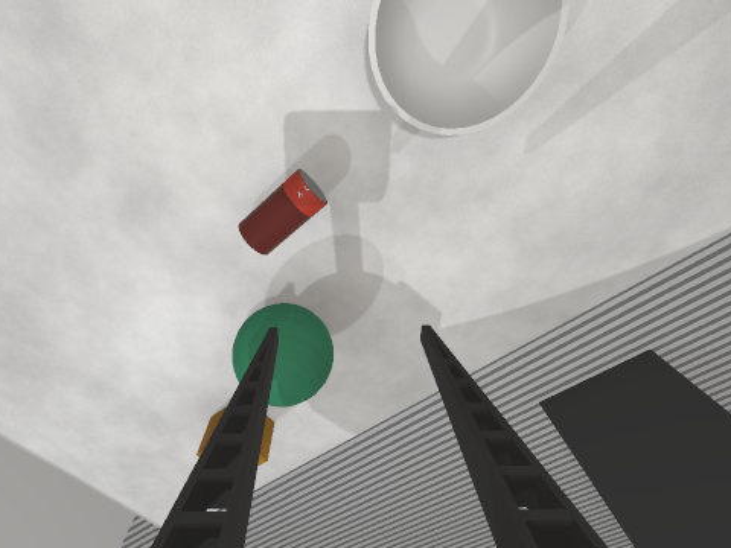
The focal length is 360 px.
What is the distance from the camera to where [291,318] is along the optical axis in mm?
212

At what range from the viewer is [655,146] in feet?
0.743

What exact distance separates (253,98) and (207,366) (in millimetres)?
202

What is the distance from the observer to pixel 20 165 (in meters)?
0.193

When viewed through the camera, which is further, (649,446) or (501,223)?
(649,446)

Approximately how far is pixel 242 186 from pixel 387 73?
10.3 cm

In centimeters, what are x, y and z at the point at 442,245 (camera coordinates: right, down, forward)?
(4.8, -1.9, 24.3)

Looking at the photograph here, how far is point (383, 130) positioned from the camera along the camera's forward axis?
207 mm

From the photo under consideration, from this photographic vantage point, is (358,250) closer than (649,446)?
Yes

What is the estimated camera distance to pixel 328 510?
1743 millimetres

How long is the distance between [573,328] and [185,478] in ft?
4.366

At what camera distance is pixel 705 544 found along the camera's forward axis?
982mm

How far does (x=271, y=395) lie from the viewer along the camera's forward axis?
0.668ft

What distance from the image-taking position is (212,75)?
7.27 inches

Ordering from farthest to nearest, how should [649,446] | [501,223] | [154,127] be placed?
1. [649,446]
2. [501,223]
3. [154,127]

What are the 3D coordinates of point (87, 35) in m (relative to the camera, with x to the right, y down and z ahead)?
(-0.147, -0.126, 0.170)

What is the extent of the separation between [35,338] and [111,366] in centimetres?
6.0
